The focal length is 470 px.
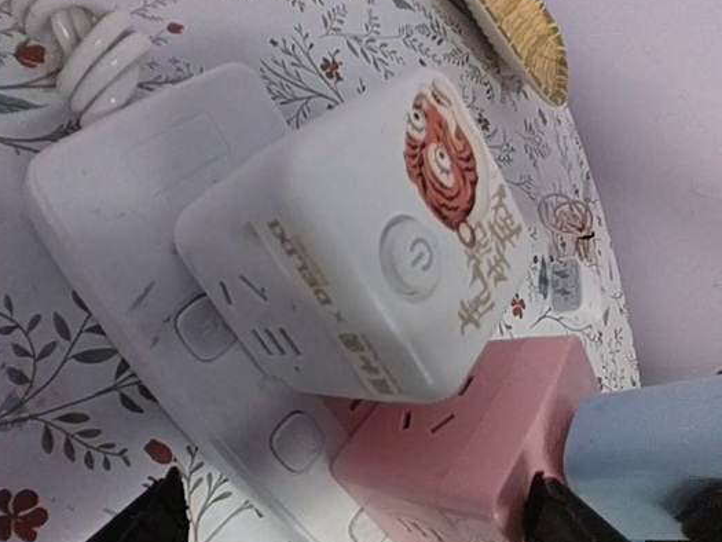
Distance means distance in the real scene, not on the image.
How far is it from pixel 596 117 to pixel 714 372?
1.165 ft

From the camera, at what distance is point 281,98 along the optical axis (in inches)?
7.33

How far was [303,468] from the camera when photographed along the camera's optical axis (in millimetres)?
125

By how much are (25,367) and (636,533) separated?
0.167m

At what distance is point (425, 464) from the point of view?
10.9 centimetres

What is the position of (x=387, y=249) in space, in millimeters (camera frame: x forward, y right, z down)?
(79, 4, -4)

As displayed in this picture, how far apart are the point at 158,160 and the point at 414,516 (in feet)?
0.378

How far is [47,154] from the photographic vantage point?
0.092m

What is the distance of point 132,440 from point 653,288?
0.574 meters

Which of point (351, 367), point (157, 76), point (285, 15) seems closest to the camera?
point (351, 367)

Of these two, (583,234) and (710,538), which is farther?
(583,234)

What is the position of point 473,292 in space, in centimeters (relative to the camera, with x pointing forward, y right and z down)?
(9.3, 2.3, 0.4)

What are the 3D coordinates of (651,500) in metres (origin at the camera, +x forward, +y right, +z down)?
(0.083, 0.065, 0.051)

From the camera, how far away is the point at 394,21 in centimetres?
25.8

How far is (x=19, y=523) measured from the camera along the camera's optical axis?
91 millimetres

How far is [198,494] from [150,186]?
95mm

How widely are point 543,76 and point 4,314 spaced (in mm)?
414

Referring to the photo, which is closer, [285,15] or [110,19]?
[110,19]

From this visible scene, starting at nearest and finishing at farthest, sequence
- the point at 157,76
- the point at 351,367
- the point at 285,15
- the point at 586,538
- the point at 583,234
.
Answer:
the point at 586,538 → the point at 351,367 → the point at 157,76 → the point at 285,15 → the point at 583,234

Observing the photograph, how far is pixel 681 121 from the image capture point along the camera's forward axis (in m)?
0.428

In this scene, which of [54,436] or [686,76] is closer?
[54,436]

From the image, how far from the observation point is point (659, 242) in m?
0.484

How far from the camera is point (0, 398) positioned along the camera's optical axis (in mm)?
97
